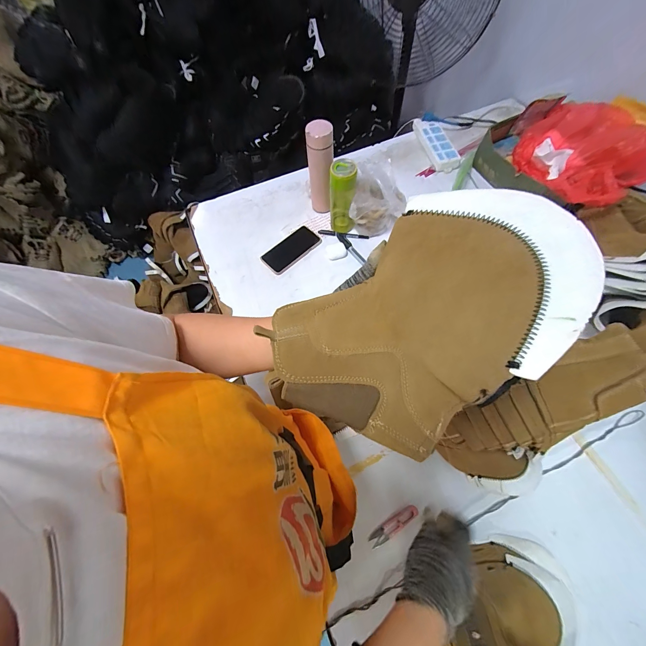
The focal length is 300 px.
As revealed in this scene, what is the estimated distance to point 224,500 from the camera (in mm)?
221

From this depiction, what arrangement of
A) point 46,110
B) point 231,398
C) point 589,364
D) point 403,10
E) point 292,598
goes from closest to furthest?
1. point 292,598
2. point 231,398
3. point 589,364
4. point 403,10
5. point 46,110

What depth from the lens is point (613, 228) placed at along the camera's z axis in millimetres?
684

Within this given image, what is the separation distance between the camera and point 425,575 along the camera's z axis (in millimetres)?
329

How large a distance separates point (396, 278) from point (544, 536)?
0.60m

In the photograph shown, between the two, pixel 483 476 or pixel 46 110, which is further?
pixel 46 110

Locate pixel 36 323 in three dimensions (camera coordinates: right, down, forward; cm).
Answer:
(-17.4, 0.0, 18.1)

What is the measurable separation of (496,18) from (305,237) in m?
1.01

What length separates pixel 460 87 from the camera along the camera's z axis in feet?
4.04

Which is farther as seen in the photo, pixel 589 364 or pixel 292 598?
pixel 589 364

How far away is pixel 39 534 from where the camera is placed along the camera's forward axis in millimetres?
132

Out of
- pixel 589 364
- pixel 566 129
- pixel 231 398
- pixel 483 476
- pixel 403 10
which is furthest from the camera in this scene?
pixel 403 10

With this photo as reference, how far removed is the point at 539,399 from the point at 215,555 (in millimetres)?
394

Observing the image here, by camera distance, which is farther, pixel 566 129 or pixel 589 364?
pixel 566 129

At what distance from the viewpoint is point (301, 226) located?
87.3 centimetres

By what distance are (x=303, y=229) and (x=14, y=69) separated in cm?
173.6

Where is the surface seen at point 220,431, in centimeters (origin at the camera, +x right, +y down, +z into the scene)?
(-8.5, 9.0, 24.7)

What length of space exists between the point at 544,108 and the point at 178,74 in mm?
1583

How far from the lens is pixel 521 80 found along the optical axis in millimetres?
1203

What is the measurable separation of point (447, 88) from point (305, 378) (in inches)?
59.86

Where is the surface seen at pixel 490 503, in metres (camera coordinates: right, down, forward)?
(0.311, 0.335, 0.553)

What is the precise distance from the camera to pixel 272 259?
82.2 cm

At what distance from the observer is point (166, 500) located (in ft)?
0.60
